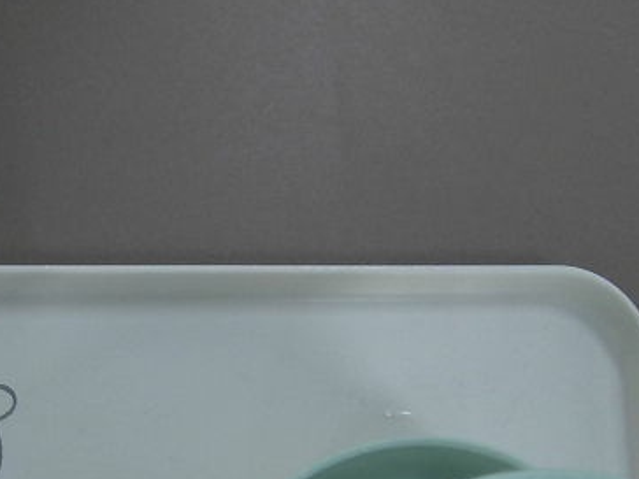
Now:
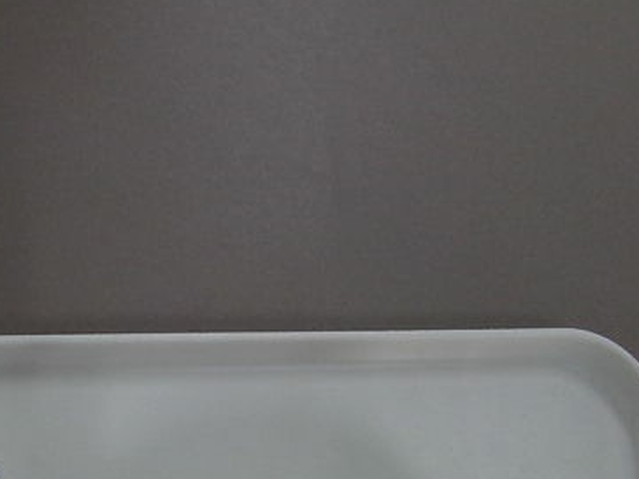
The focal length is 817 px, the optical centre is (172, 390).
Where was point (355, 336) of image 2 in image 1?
[352, 269]
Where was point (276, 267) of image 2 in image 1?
[278, 204]
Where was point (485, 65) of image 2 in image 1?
[488, 9]
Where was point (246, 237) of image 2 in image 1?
[250, 176]
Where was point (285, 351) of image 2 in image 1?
[285, 284]
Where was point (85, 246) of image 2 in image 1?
[96, 183]
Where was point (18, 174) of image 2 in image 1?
[34, 115]
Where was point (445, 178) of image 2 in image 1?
[445, 119]
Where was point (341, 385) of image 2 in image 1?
[338, 317]
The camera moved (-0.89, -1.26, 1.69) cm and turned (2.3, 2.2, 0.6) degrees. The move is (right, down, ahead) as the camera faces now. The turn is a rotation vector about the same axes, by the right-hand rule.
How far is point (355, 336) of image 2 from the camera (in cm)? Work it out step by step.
Same point in image 1: (352, 269)
Lens distortion: small
With the camera's turn undone = (352, 269) rotated by (-2.3, -2.2, -0.6) degrees = (317, 301)
Parallax in x = 317 − 355 = -38 px
Pixels from centre = 317 − 172 = 145 px
Depth = (focal length × move right − pixels from centre × move ahead) ÷ parallax = (817 × (-0.89) − 145 × 1.69) ÷ (-38) = (-727.13 − 245.05) ÷ (-38) = -972.18 ÷ (-38) = 25.6 cm
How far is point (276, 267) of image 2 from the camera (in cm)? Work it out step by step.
Same point in image 1: (278, 204)
Lens distortion: small
With the camera's turn undone = (278, 204) rotated by (-2.3, -2.2, -0.6) degrees = (244, 238)
Parallax in x = 244 − 276 = -32 px
Pixels from centre = 244 − 172 = 72 px
Depth = (focal length × move right − pixels from centre × move ahead) ÷ parallax = (817 × (-0.89) − 72 × 1.69) ÷ (-32) = (-727.13 − 121.68) ÷ (-32) = -848.81 ÷ (-32) = 26.5 cm
